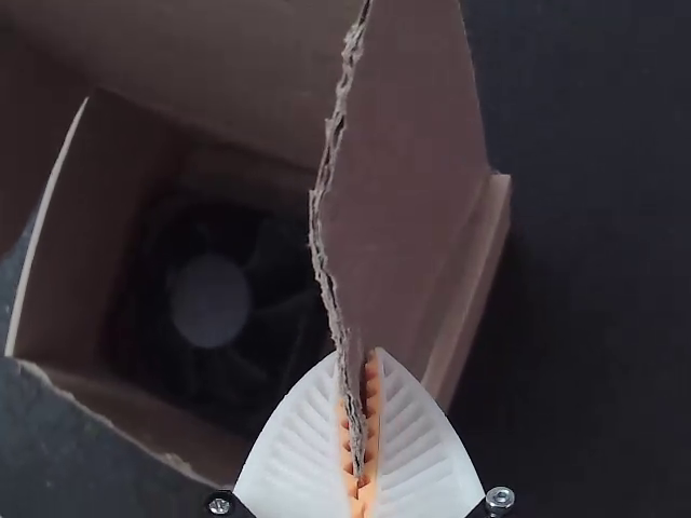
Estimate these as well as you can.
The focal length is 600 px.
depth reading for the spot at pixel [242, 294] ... 25.3 centimeters.
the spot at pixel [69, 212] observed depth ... 22.5 centimeters.
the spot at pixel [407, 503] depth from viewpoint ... 10.4 centimeters.
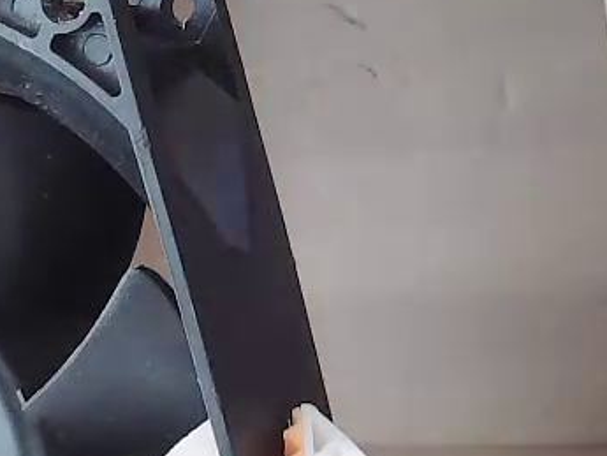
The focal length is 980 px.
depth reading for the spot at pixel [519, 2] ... 19.6 centimeters.
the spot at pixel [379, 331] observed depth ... 22.0 centimeters.
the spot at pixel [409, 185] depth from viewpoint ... 21.2 centimeters.
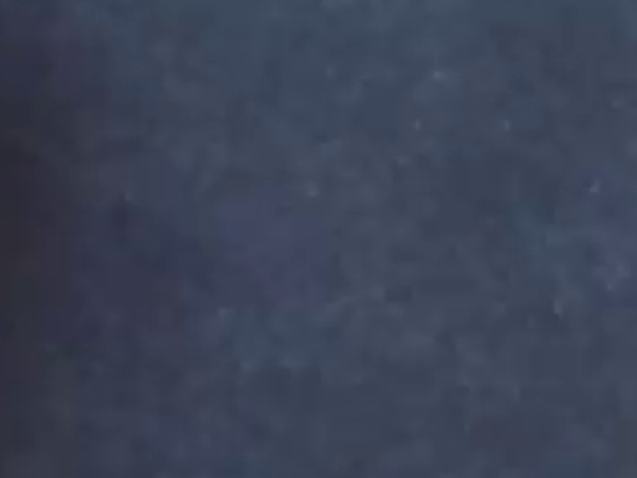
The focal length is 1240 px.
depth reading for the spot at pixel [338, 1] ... 29.8 centimeters.
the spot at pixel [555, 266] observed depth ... 29.1 centimeters.
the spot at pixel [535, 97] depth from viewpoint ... 29.6 centimeters.
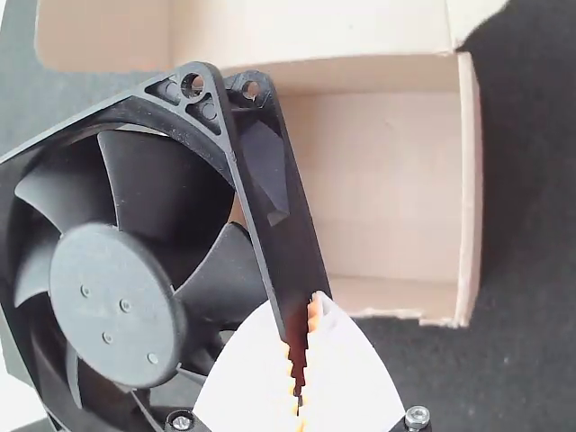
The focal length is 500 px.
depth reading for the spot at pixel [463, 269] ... 21.6 centimeters.
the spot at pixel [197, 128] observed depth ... 12.3 centimeters.
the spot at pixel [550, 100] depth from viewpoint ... 26.8 centimeters.
